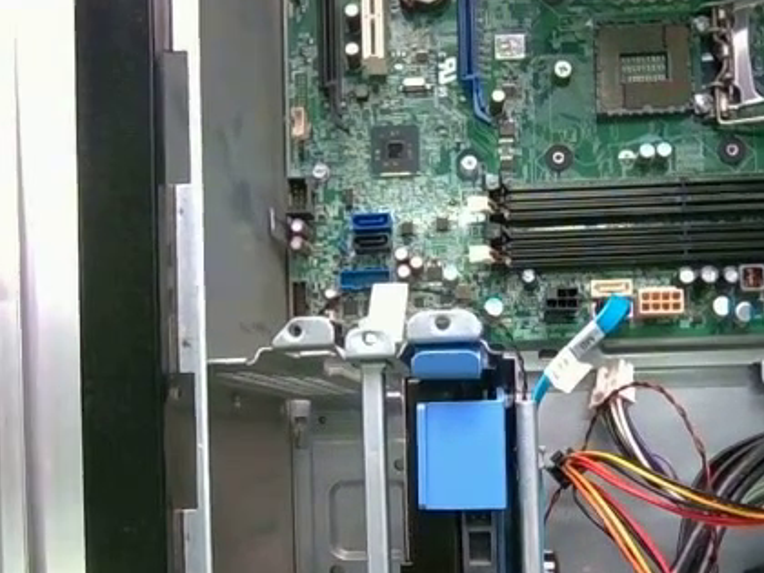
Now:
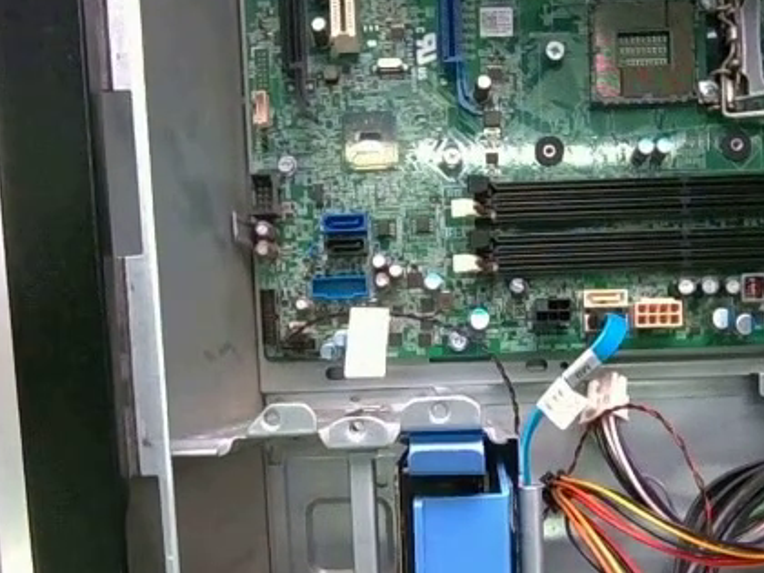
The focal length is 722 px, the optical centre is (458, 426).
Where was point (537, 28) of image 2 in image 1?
[546, 51]
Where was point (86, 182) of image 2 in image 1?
[147, 120]
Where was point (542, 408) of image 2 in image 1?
[549, 376]
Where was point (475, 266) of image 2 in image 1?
[489, 256]
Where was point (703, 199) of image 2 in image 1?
[701, 197]
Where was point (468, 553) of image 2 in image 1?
[467, 455]
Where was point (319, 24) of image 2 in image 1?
[352, 49]
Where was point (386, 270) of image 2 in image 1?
[408, 262]
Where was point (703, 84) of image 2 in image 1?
[698, 96]
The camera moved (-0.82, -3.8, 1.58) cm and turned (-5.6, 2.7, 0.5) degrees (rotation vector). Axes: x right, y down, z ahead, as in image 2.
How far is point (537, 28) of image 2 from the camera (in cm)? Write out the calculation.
Match in image 1: (546, 51)
Lens distortion: small
With the camera's turn undone = (546, 51) rotated by (5.6, -2.7, -0.5) degrees = (512, -42)
Parallax in y = -42 - 28 = -70 px
Pixels from centre = -42 - 426 = -468 px
Depth = (focal length * move down - pixels from centre * move ahead) / parallax = (722 * (-3.8) - (-468) * 1.58) / (-70) = (-2743.6 - (-739.44)) / (-70) = -2004.16 / (-70) = 28.6 cm
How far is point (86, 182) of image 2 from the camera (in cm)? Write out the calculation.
Match in image 1: (147, 120)
Lens distortion: small
With the camera's turn undone = (147, 120) rotated by (5.6, -2.7, -0.5) degrees = (86, 28)
Parallax in y = 28 - 182 = -154 px
Pixels from centre = 28 - 426 = -398 px
Depth = (focal length * move down - pixels from centre * move ahead) / parallax = (722 * (-3.8) - (-398) * 1.58) / (-154) = (-2743.6 - (-628.84)) / (-154) = -2114.76 / (-154) = 13.7 cm
